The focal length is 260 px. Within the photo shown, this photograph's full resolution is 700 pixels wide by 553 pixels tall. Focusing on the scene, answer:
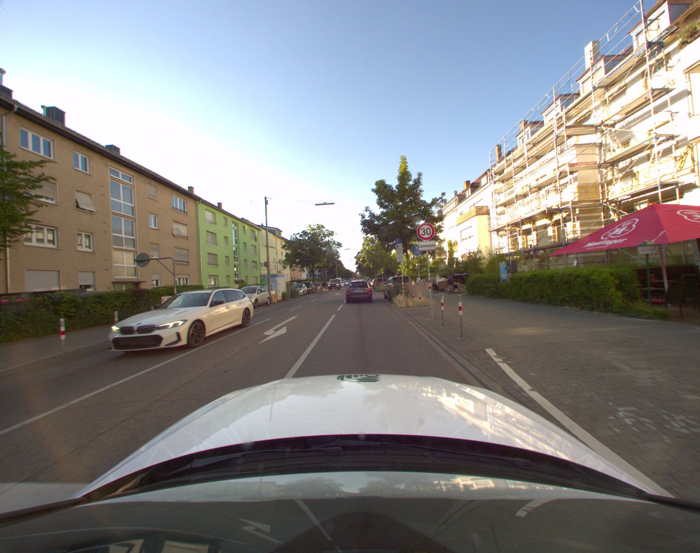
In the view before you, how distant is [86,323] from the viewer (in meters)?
10.9

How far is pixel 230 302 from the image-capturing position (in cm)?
834

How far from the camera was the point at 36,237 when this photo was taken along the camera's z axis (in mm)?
15564

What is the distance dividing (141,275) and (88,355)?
65.6 ft

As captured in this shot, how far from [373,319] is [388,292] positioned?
701cm

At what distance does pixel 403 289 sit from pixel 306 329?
29.9ft

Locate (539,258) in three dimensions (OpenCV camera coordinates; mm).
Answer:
(12978, -1149, 18414)

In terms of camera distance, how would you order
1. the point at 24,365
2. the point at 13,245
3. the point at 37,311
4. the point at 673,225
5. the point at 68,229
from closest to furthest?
the point at 24,365
the point at 673,225
the point at 37,311
the point at 13,245
the point at 68,229

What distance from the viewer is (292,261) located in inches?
1561

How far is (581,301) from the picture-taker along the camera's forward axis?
26.1 feet

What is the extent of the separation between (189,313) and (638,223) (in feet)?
42.4

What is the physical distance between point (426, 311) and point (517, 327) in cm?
449

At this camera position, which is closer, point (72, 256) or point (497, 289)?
point (497, 289)

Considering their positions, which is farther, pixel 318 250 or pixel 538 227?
pixel 318 250

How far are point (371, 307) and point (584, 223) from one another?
13.1m

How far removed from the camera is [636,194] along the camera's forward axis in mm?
12898

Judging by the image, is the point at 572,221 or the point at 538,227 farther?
the point at 538,227

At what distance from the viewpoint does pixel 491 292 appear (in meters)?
13.4

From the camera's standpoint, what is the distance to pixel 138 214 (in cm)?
2270

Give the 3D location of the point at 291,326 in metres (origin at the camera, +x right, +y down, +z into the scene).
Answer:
(-2.13, 1.69, 8.74)

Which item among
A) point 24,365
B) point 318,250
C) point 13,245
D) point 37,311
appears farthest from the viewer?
point 318,250

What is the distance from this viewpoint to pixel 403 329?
7.44m

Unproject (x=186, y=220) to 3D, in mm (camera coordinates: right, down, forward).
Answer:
(-18674, -6010, 29060)
